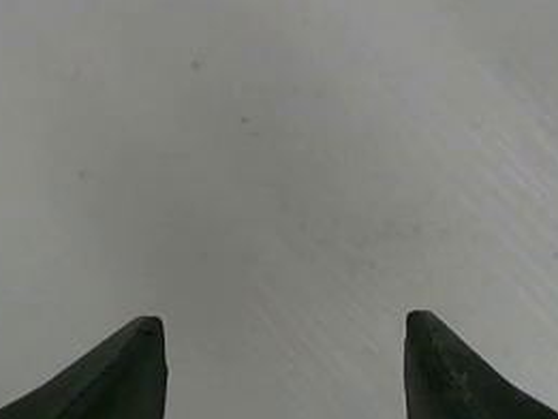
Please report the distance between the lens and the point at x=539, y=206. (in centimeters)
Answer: It's 26.7 cm away.
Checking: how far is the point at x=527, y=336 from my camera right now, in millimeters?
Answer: It's 274 mm away.
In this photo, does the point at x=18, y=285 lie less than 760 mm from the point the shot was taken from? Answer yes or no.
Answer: Yes
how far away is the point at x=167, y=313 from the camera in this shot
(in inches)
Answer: 12.6 in.
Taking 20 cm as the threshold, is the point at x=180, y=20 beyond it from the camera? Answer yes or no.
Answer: Yes
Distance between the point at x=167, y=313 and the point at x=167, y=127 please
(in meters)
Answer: Straight line: 0.069 m.
